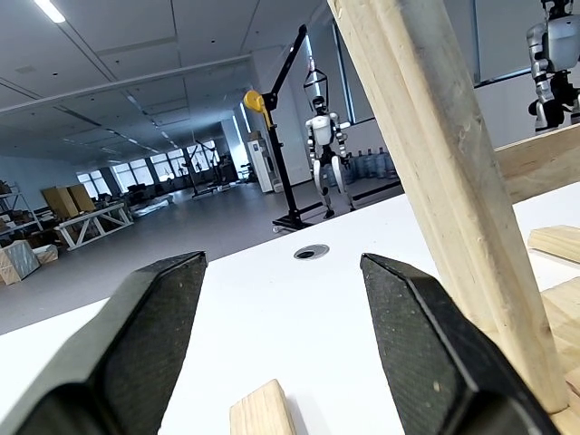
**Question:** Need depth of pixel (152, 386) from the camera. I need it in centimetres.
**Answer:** Close to 6.4 centimetres.

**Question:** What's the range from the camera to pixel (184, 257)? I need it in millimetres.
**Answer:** 88 millimetres.

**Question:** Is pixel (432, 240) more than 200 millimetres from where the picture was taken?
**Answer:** No

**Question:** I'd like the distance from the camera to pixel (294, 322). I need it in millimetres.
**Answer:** Maybe 278 millimetres.

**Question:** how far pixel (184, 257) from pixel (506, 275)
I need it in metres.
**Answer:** About 0.117 metres apart.

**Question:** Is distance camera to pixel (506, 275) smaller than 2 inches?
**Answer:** No

